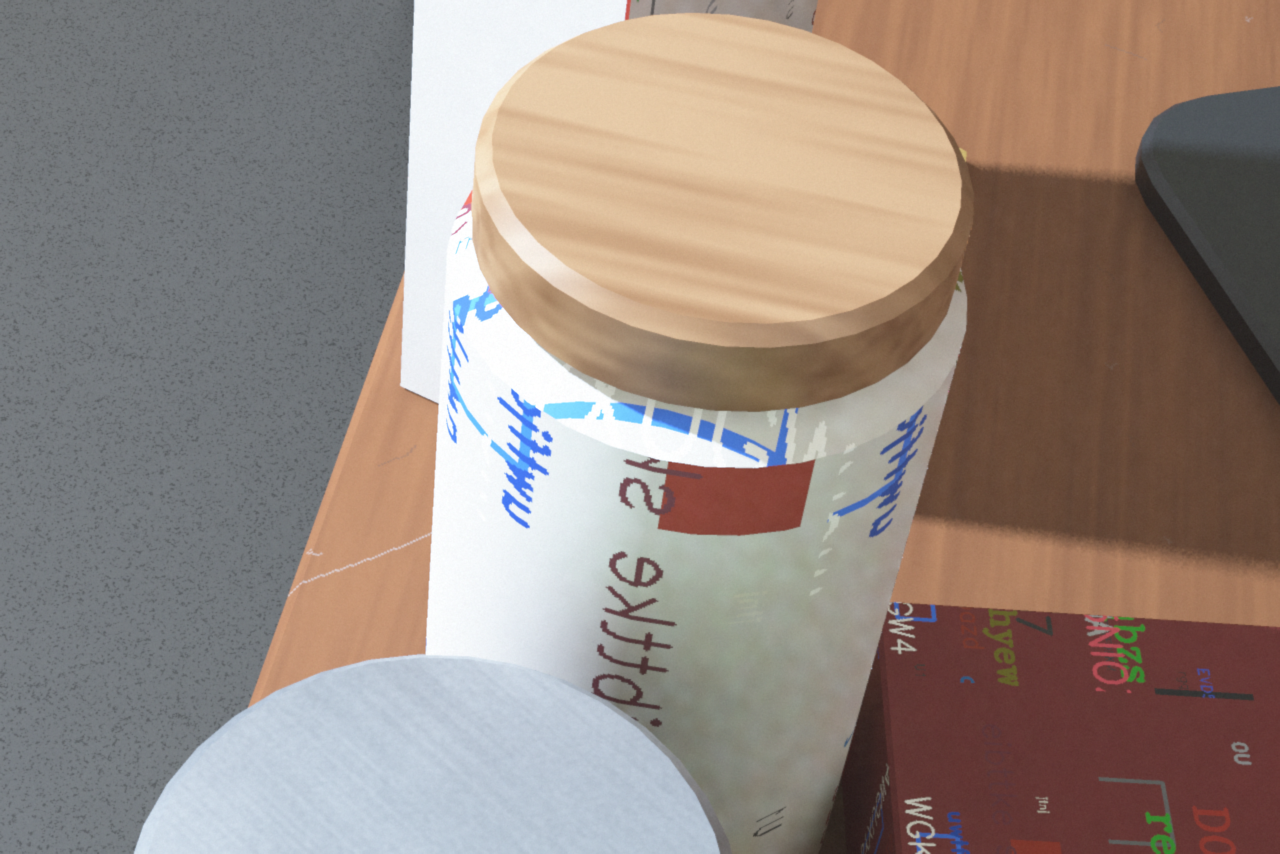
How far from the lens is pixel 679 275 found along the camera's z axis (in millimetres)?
281

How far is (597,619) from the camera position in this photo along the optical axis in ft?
1.025

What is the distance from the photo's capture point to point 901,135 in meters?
0.303

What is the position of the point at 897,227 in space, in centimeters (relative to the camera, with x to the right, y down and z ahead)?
(3.2, -2.5, 29.1)

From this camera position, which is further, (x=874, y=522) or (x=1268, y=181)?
(x=1268, y=181)

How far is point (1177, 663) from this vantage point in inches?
15.08

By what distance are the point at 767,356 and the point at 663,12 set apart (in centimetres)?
12.6

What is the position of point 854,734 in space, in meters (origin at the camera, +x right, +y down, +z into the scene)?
(0.036, 0.052, 0.397)

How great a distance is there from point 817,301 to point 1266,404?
22.9 centimetres

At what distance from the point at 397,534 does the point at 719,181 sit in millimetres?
160

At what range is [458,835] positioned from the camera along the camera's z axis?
0.911 feet

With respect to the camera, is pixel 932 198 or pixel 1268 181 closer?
pixel 932 198

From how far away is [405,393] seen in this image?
460 millimetres

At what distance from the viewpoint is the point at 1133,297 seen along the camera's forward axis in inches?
19.71

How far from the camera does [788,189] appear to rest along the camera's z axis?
29.4 centimetres

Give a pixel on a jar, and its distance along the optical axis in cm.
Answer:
(698, 390), 28.2 cm

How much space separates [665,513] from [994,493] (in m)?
0.176

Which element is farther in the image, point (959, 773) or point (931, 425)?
point (959, 773)
